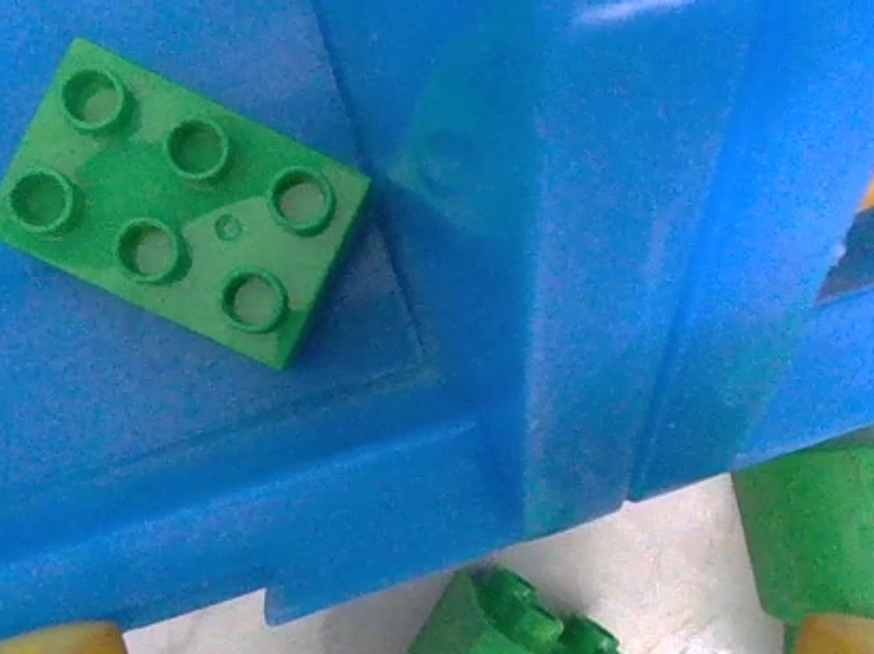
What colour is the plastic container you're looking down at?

It's blue.

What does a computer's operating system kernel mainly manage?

Hardware resources, such as memory and processor time.

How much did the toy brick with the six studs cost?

I can't tell its price from the photo.

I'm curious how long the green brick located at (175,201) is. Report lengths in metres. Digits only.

0.047

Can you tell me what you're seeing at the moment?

I see a toy building brick with six studs resting in a blue plastic container, with more green objects on a pale surface below it.

